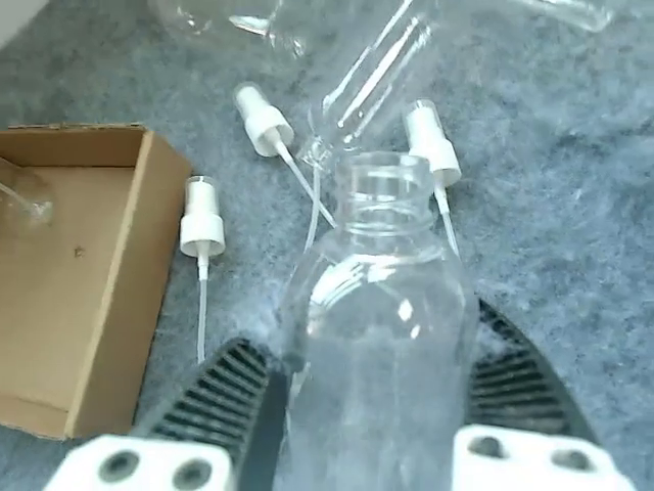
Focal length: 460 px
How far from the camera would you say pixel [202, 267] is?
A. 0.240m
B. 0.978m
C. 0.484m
A.
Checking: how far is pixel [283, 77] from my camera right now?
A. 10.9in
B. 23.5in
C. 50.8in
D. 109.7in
A.
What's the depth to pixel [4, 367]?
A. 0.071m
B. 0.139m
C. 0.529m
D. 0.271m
D.
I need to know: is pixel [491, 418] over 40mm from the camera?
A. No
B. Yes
B.
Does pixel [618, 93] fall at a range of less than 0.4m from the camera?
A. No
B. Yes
B.
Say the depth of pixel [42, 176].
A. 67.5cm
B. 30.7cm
B.
